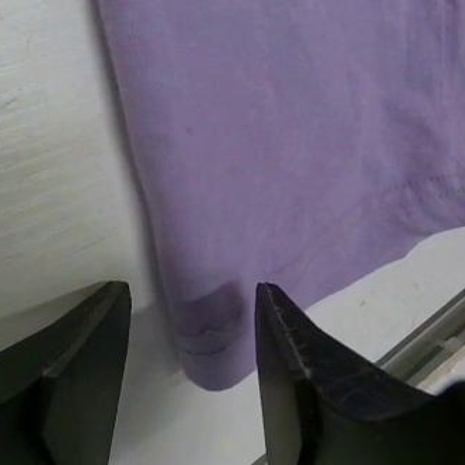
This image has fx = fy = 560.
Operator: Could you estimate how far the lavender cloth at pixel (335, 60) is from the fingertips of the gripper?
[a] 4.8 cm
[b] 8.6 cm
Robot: b
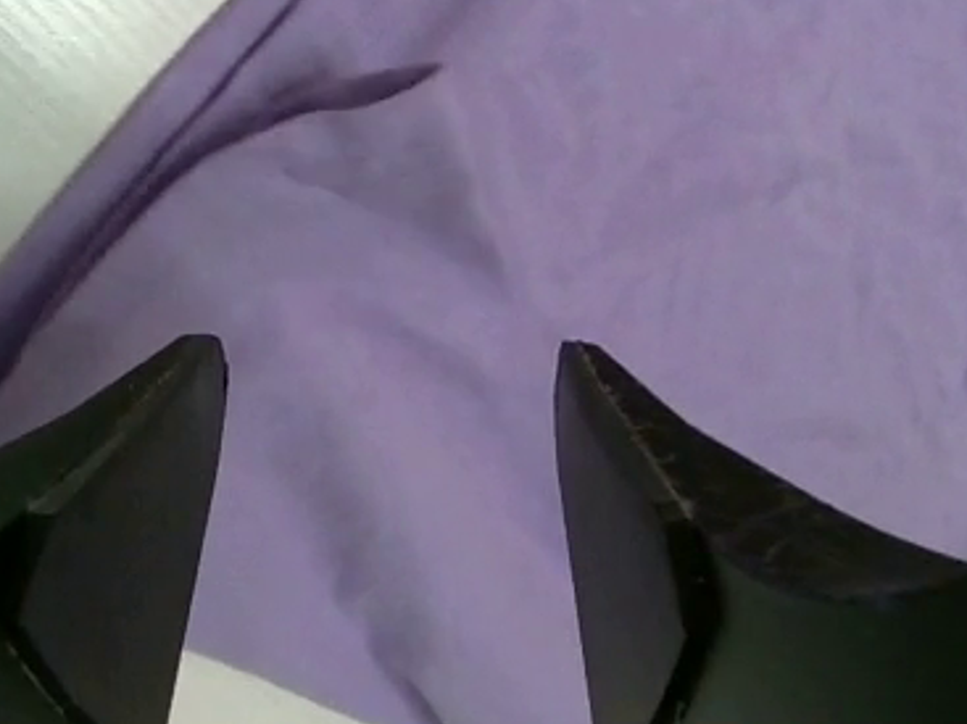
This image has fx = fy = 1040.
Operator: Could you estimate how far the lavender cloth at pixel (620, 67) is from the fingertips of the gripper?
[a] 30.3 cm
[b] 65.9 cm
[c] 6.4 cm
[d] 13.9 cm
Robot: d
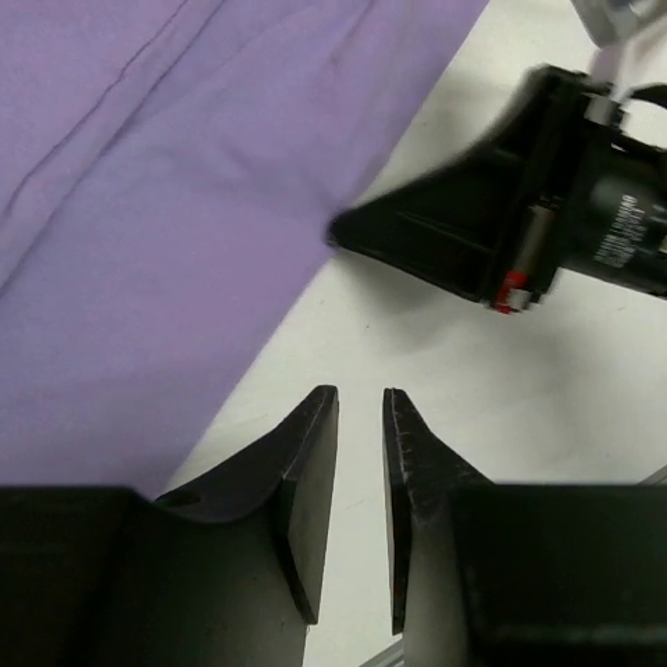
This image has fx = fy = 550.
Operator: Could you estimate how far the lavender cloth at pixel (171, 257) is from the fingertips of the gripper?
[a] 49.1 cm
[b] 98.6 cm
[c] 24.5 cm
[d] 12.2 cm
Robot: d
